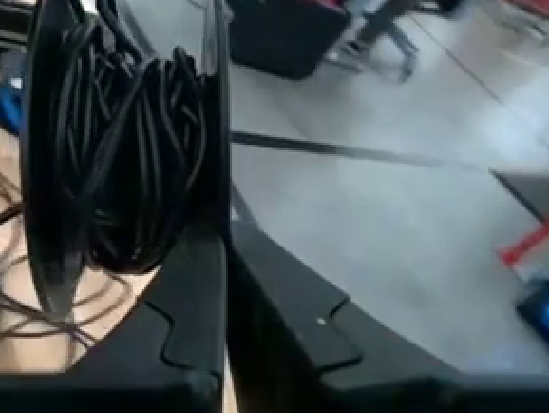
- Estimate the real-world distance between pixel <259, 168> and the tight coil seen at <128, 134>.
- 2.09 m.
- What's the spatial distance between pixel <249, 400> and pixel <283, 185>?
- 2.16 m.
- Tell me the distance between the camera and the tight coil seen at <128, 134>.
- 0.12 m.
- Is pixel <544, 206> set back farther from the camera than pixel <523, 301>?
- Yes.
- How far is pixel <462, 132> to pixel <523, 301>?
- 1.46 m.
- How far is pixel <544, 206> to pixel <396, 111>?
- 0.99 m.
